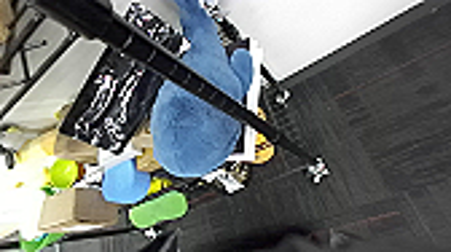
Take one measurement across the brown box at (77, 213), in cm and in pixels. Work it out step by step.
True size: about 10.5 cm
Opposite edges: (77, 189), (77, 229)
Size in pixels = 229 - 189 = 40 px
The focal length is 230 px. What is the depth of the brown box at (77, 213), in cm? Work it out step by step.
Depth = focal length * true size / size in pixels = 230 * 10.5 / 40 = 60.4 cm
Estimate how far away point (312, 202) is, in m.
0.955
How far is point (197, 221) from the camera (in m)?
1.199
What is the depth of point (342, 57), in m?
1.020
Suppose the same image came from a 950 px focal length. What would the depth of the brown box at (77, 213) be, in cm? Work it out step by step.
Depth = focal length * true size / size in pixels = 950 * 10.5 / 40 = 249.4 cm
